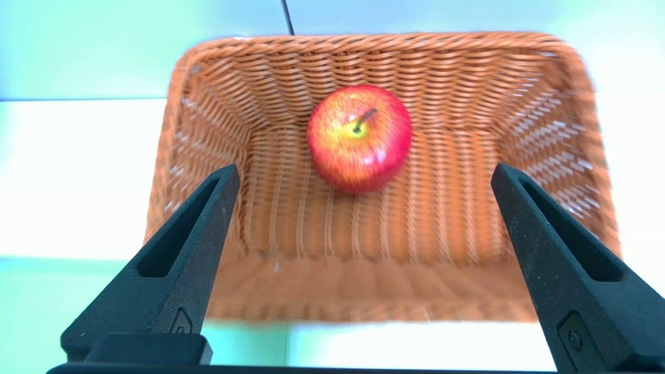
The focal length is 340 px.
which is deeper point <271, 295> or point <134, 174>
point <134, 174>

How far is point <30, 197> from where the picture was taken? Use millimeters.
325

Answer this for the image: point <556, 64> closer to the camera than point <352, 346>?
Yes.

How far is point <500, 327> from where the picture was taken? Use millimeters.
269

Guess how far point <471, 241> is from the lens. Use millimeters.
278

